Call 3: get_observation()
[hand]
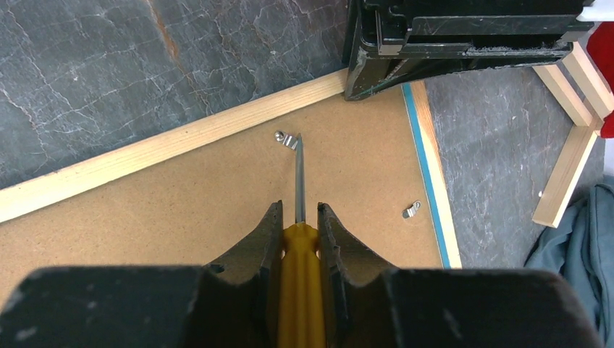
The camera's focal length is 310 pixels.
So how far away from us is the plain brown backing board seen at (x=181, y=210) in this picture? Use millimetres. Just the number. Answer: 195
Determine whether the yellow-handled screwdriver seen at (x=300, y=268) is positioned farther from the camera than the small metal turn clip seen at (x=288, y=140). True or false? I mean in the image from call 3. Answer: false
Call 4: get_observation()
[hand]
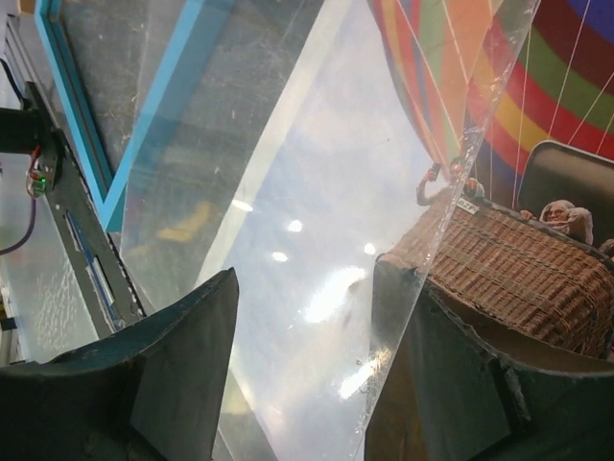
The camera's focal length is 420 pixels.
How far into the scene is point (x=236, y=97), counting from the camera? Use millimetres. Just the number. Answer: 272
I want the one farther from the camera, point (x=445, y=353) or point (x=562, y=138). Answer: point (x=562, y=138)
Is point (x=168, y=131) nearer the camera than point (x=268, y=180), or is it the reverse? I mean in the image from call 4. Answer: point (x=268, y=180)
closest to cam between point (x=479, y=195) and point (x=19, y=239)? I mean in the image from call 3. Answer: point (x=19, y=239)
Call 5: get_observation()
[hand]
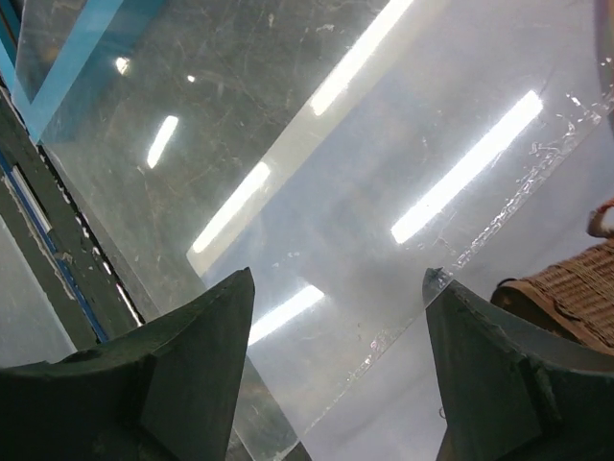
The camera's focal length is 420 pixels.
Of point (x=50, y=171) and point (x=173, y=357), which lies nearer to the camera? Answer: point (x=173, y=357)
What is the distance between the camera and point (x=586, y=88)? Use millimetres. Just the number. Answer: 116
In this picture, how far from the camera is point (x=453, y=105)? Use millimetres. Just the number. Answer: 141
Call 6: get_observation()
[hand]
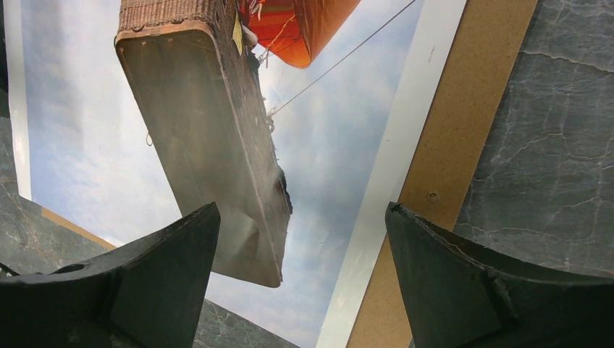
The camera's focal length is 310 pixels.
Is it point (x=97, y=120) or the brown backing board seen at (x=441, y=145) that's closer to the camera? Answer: brown backing board seen at (x=441, y=145)
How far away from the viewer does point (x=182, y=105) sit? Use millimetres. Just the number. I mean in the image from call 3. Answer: 194
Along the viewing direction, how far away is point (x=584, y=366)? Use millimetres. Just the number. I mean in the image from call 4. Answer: 62
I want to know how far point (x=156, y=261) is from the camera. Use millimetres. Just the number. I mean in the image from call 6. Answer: 87
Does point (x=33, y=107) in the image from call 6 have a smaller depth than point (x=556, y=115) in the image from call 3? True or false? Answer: true
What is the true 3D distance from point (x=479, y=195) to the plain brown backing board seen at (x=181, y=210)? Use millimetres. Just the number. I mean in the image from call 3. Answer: 292
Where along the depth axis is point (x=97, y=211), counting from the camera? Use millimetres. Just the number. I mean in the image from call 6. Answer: 238
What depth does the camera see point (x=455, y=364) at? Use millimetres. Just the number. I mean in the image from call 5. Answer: 105
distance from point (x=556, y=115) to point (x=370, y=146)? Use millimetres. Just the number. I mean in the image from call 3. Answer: 281
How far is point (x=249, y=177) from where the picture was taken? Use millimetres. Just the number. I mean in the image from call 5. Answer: 206
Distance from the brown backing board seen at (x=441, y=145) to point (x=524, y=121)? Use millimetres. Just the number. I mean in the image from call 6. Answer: 33
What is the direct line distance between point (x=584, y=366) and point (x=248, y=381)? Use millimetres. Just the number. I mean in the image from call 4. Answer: 239
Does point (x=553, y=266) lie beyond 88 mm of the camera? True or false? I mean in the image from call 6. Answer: true
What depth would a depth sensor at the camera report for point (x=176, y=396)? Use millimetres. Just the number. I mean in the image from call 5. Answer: 83
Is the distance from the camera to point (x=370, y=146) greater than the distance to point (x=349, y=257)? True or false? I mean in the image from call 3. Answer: true
